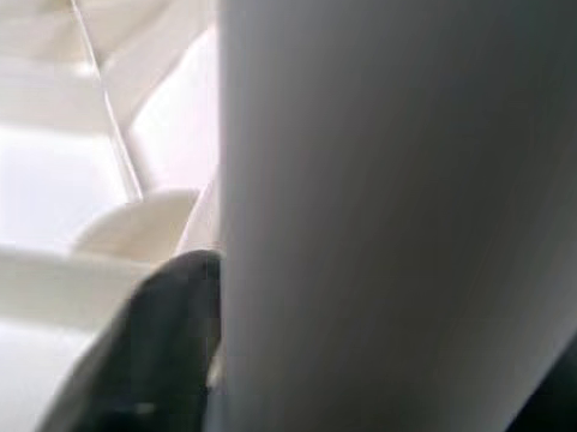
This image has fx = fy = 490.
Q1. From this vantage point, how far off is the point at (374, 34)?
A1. 1.6 inches

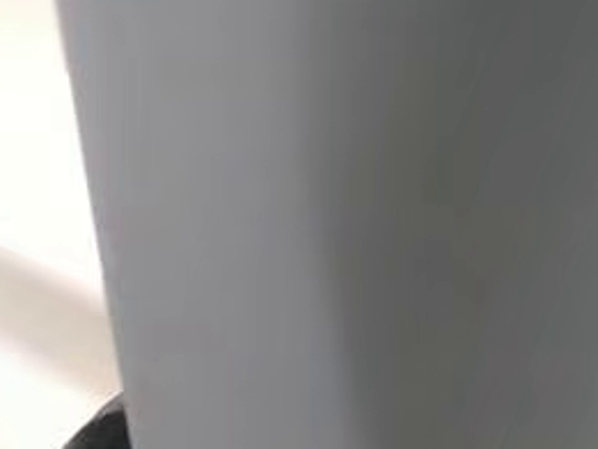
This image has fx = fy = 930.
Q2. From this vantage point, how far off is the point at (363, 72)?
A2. 1.9 inches

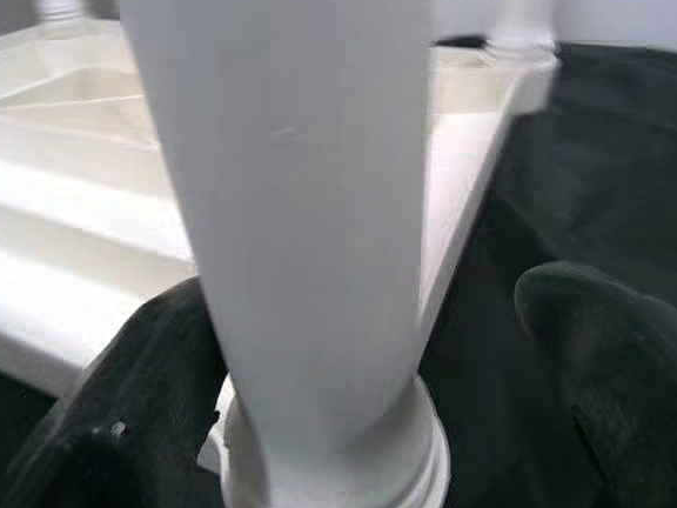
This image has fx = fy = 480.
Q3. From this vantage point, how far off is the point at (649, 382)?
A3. 2.5 inches

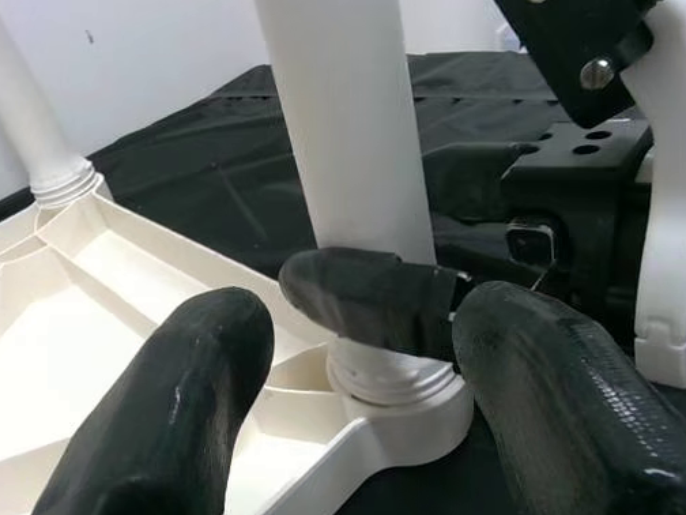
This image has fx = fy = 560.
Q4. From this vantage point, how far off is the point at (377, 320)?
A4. 5.6 inches

